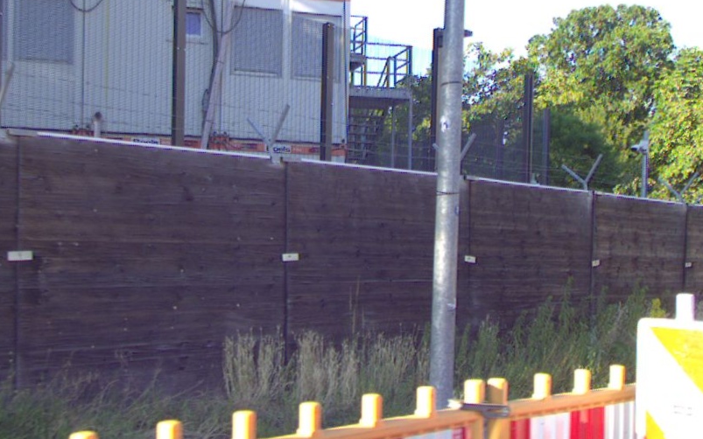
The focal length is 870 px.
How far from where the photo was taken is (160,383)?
21.7 feet

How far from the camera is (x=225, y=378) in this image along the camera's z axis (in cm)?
705

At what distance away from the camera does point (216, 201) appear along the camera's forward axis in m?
7.12

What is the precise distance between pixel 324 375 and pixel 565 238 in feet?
14.1

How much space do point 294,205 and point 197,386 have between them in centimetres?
178

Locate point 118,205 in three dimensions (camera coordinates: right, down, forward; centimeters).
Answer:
(-177, -11, 647)

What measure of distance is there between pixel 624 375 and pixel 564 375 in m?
0.87

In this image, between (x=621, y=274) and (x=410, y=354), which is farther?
(x=621, y=274)

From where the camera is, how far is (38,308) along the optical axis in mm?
5958

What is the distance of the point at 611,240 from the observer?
1124cm

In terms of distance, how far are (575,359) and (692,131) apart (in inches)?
1006

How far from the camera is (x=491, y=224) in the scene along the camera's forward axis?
9.63 meters

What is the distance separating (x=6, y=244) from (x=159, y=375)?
1.59 meters

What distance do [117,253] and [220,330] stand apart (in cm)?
114

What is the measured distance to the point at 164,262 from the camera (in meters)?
6.77

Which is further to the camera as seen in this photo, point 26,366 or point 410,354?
point 410,354

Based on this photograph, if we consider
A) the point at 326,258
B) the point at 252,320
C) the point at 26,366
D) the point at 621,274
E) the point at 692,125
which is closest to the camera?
the point at 26,366

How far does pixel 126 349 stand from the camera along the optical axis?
6.47 meters

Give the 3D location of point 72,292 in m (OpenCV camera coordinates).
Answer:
(-2.04, 0.51, 6.18)

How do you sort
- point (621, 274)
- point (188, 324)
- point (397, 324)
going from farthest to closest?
point (621, 274) → point (397, 324) → point (188, 324)

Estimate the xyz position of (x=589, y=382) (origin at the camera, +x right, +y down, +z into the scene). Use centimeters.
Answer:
(222, 148, 832)

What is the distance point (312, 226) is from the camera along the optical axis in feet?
25.7

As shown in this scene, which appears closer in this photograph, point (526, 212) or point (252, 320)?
point (252, 320)
